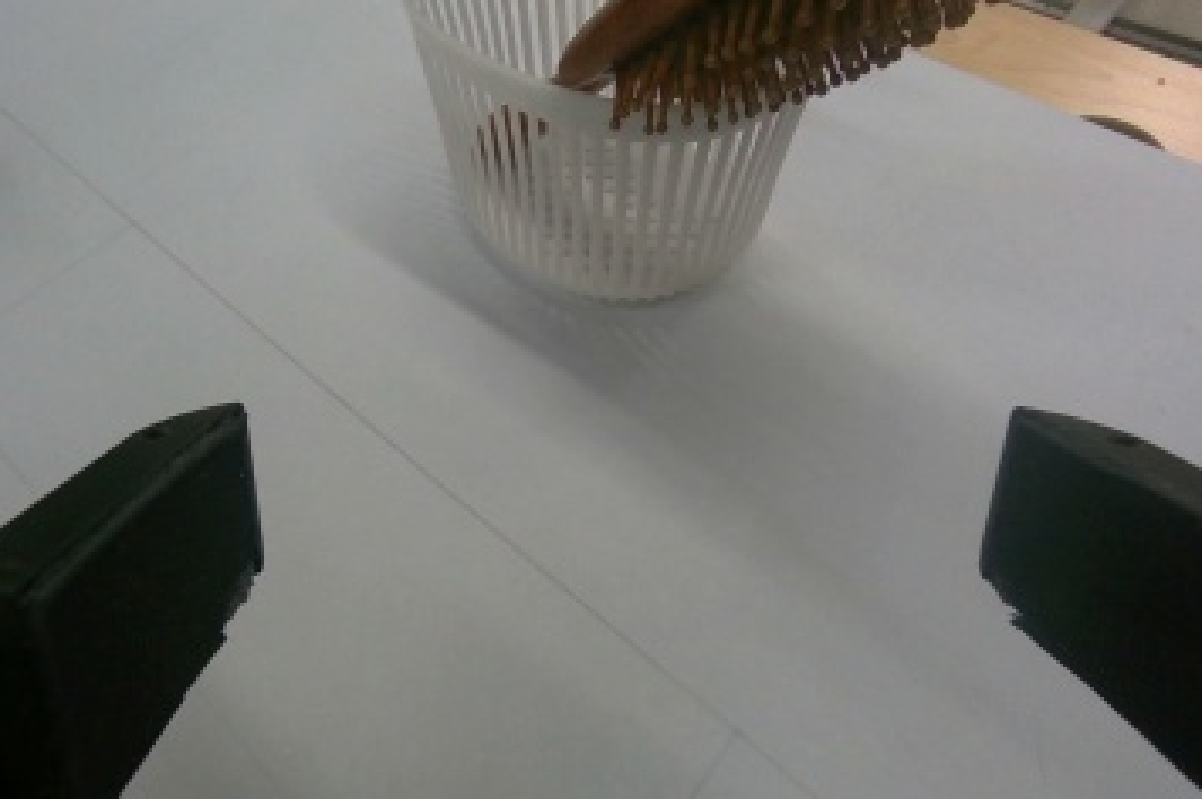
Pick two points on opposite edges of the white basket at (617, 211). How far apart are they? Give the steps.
Actual size: about 13.3 cm
Edge pixels: (414, 29), (746, 246)
Apparent size = sqrt((746 - 414)^2 + (246 - 29)^2) = 397 px
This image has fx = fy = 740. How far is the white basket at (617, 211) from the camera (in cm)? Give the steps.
Depth = focal length * actual size / apparent size = 740 * 13.3 / 397 = 24.8 cm
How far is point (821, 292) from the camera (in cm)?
27.9
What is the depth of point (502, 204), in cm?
26.0
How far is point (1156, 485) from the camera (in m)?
0.071
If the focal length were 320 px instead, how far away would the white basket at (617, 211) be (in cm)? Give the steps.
Depth = focal length * actual size / apparent size = 320 * 13.3 / 397 = 10.7 cm
